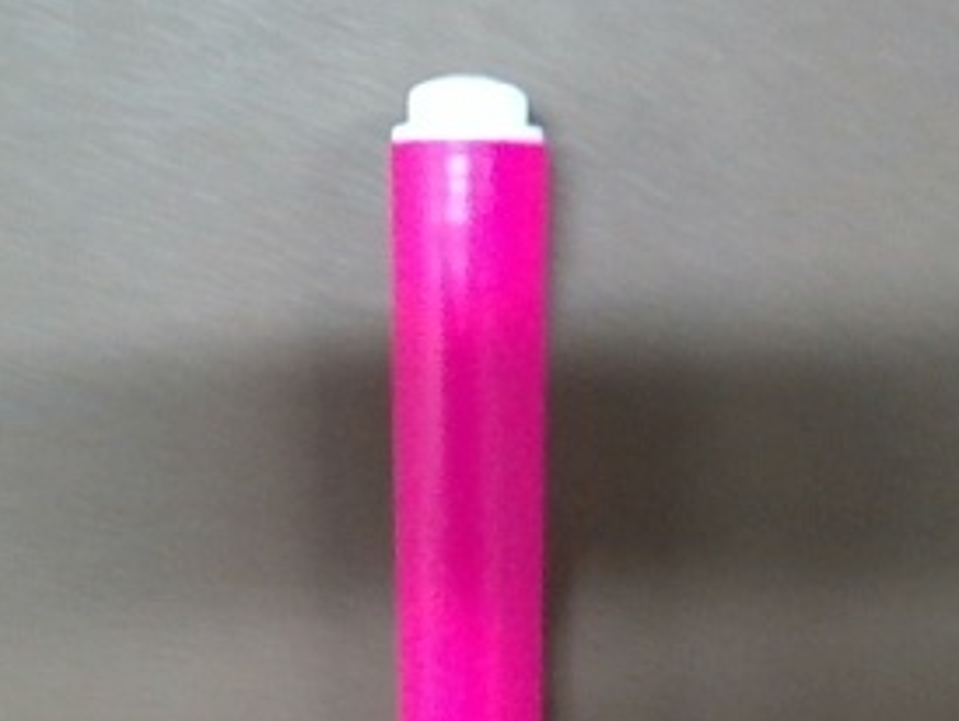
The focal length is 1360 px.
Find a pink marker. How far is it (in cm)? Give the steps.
Pixel: (467, 169)
Endpoints: (397, 549), (540, 549)
Apparent span = 540 − 397 = 143 px
Actual span ≈ 1.4 cm
Depth = focal length × actual span / apparent span = 1360 × 1.4 / 143 = 13.3 cm
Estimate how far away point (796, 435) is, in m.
0.150
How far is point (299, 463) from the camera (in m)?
0.150
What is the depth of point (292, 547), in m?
0.151
